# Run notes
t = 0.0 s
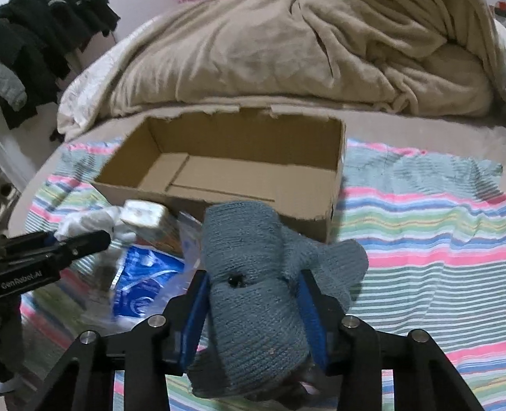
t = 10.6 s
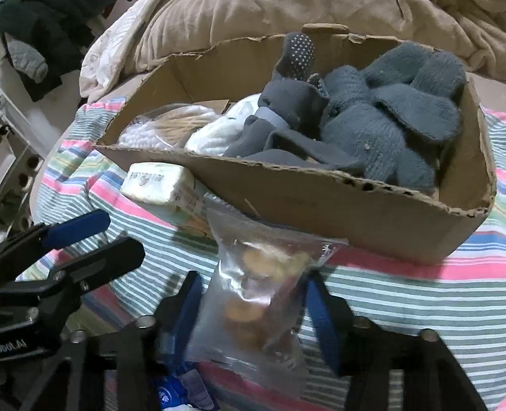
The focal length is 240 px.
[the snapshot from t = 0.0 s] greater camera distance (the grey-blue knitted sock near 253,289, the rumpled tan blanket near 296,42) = the rumpled tan blanket
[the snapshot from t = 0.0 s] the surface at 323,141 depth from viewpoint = 23.5cm
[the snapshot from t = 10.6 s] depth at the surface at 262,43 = 16.2cm
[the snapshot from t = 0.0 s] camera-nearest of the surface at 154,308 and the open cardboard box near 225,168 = the surface at 154,308
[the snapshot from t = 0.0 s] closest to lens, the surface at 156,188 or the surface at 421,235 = the surface at 421,235
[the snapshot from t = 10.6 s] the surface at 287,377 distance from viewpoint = 9.7cm
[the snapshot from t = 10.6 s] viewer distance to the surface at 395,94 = 11.3cm
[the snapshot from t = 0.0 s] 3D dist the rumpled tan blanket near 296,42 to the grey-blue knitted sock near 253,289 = 41.9cm
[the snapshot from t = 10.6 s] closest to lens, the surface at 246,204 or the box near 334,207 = the box near 334,207
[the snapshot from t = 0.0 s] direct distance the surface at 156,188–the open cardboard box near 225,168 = 9.5cm
